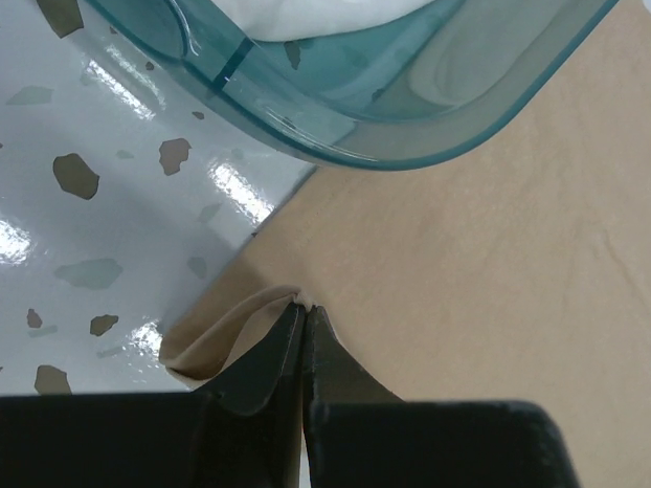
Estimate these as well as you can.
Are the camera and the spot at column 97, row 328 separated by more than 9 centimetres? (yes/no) Yes
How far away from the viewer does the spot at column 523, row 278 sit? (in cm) 28.4 centimetres
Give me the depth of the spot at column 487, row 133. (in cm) 13.7 centimetres
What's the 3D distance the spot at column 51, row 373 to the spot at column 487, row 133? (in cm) 20.1 centimetres
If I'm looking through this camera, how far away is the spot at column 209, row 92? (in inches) 4.1 inches
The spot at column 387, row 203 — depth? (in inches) 8.9 inches
